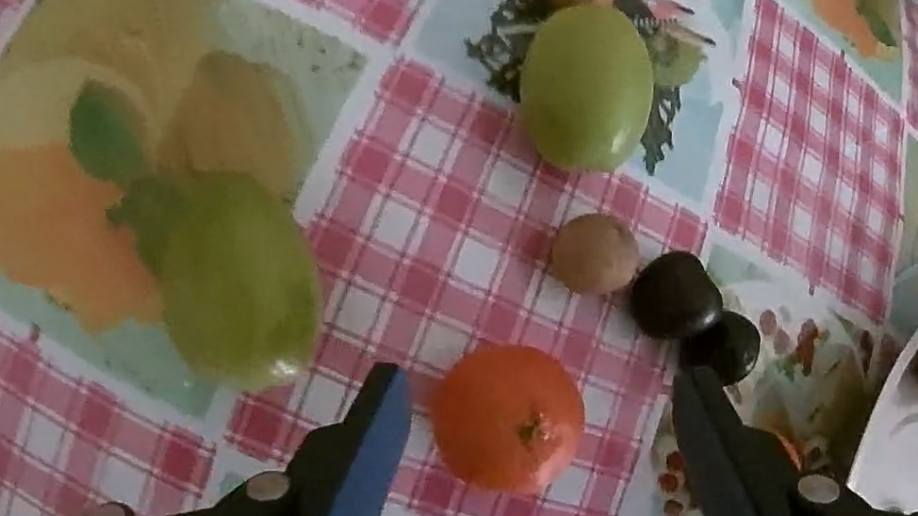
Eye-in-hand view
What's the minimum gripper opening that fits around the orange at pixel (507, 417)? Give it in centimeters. 3.9 cm
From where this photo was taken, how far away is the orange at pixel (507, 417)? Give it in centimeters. 13.1 cm
